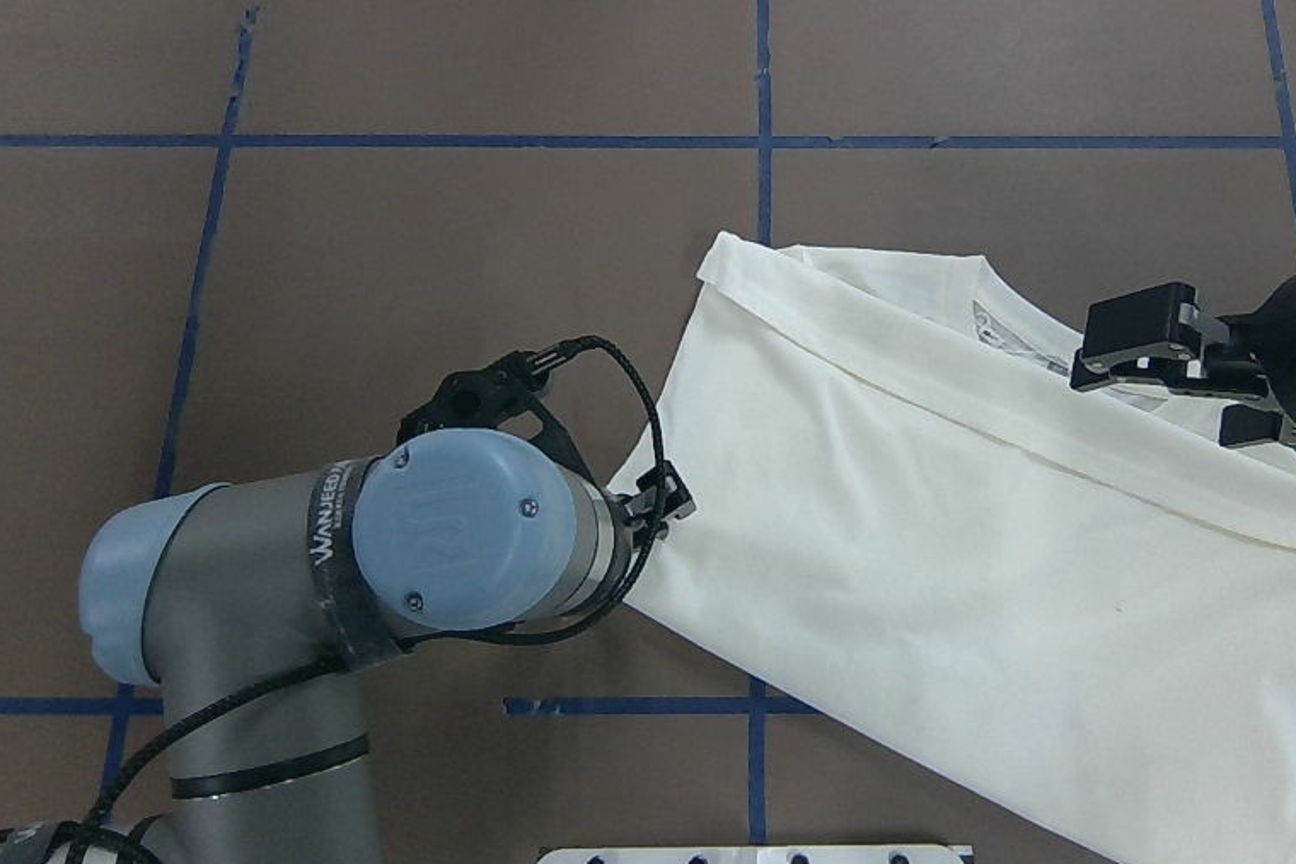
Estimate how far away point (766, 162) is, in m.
0.893
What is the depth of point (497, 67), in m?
0.926
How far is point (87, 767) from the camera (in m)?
0.740
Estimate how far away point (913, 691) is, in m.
0.740
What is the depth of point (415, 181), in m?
0.888
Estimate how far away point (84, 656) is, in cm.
76.1
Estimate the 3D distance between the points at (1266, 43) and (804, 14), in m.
0.363
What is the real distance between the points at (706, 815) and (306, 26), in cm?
65.4
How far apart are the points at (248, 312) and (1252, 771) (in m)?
0.733
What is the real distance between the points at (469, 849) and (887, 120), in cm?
56.9
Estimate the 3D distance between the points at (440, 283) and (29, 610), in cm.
33.0
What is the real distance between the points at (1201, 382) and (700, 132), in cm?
47.8
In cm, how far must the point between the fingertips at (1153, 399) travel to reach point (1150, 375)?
6.9
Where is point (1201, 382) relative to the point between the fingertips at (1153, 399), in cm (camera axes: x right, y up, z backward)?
-0.4, 1.5, 8.2
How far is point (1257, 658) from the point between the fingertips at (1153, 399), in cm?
24.8
